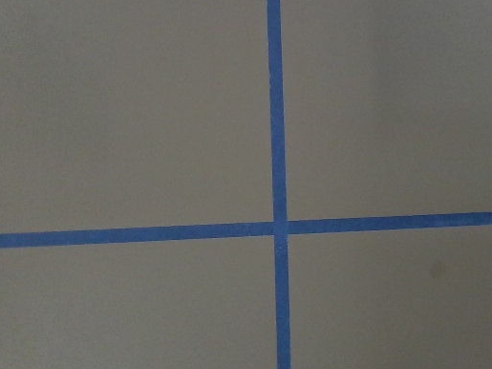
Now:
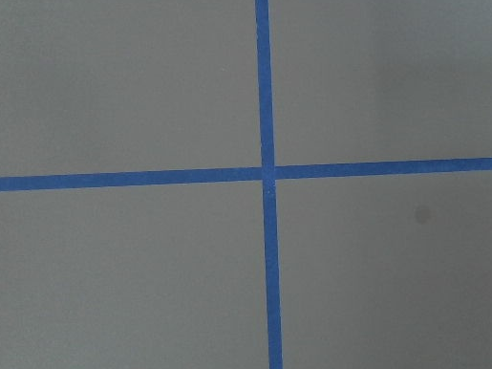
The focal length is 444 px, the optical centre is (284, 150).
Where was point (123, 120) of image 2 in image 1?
[132, 175]
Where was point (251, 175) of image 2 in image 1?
[263, 230]
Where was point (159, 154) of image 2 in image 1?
[168, 209]
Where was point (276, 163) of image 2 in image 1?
[289, 218]
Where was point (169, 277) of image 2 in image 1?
[179, 335]
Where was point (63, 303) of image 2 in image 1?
[71, 361]
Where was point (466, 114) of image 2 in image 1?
[484, 166]
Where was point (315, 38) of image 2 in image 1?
[329, 89]
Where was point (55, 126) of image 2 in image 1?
[62, 181]
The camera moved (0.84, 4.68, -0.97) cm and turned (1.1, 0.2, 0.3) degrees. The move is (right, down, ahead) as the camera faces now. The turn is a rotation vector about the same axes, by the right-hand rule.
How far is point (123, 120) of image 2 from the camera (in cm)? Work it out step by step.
Match in image 1: (132, 175)
Lens distortion: small
With the camera's turn undone = (132, 175) rotated by (-1.1, -0.2, -0.3) degrees = (130, 184)
Shift in y = 184 - 120 = 64 px
Pixels from centre = 184 - 150 = 34 px
Depth = (focal length × move down - pixels from centre × move ahead) / shift = (444 × 4.68 - 34 × (-0.97)) / 64 = (2077.92 - (-32.98)) / 64 = 2110.9 / 64 = 33.0 cm
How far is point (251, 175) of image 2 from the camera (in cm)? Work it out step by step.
Match in image 1: (263, 230)
Lens distortion: small
With the camera's turn undone = (263, 230) rotated by (-1.1, -0.2, -0.3) degrees = (262, 239)
Shift in y = 239 - 175 = 64 px
Pixels from centre = 239 - 150 = 89 px
Depth = (focal length × move down - pixels from centre × move ahead) / shift = (444 × 4.68 - 89 × (-0.97)) / 64 = (2077.92 - (-86.33)) / 64 = 2164.25 / 64 = 33.8 cm
